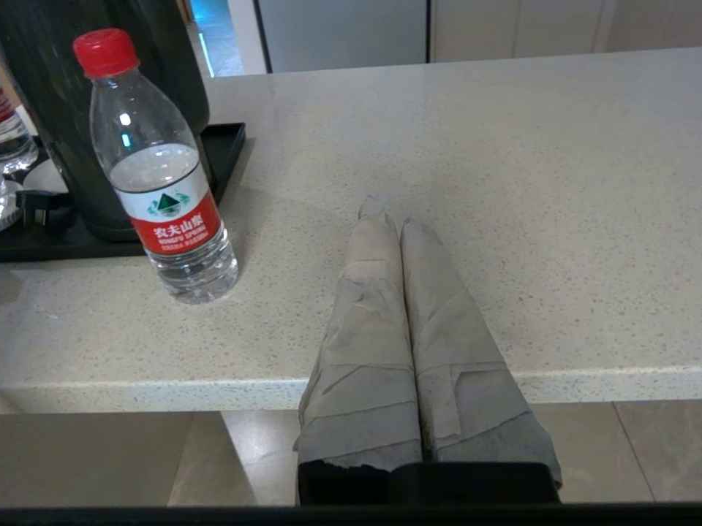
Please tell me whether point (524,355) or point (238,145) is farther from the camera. Point (238,145).
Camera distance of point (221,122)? 0.636 m.
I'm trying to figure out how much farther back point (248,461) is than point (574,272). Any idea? 0.759 m.
